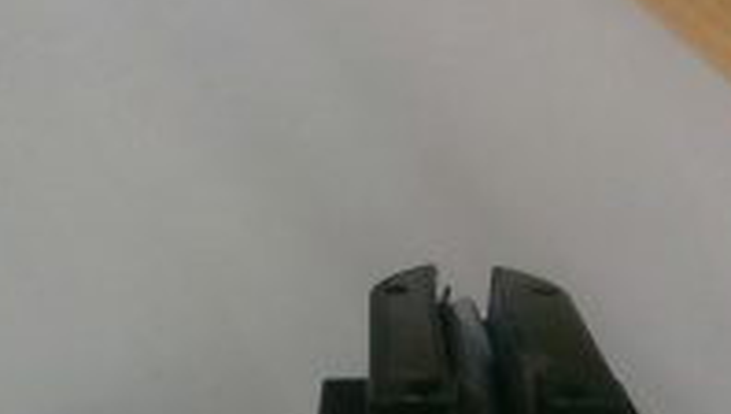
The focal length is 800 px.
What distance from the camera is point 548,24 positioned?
0.205 metres

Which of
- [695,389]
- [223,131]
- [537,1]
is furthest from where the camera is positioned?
[537,1]

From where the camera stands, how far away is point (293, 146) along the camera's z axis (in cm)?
18.2

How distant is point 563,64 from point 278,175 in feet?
0.247

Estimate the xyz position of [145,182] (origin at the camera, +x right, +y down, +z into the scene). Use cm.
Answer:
(-4.7, -0.5, 17.5)

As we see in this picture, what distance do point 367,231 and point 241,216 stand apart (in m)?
0.027

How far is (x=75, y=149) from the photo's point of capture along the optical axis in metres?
0.177

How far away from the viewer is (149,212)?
17.2 centimetres

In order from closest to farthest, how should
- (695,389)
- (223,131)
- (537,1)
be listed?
(695,389) < (223,131) < (537,1)

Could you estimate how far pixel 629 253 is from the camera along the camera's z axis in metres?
0.176

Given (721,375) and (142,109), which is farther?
(142,109)

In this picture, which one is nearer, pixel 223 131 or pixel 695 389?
pixel 695 389

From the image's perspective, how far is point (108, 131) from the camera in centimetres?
18.0

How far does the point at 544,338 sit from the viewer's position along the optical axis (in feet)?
0.296

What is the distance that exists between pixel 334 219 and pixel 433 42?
0.054 m

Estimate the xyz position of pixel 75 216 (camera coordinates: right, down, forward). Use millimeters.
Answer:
(-61, 2, 170)

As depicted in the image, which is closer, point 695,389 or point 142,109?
point 695,389

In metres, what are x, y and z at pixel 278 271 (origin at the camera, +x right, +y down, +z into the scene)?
(-0.018, 0.014, 0.167)

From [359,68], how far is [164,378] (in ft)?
0.280

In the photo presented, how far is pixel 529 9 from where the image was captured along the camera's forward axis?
0.677 ft

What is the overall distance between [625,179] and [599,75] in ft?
0.094

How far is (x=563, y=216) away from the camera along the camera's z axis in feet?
0.586

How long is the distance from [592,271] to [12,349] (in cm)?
12.0
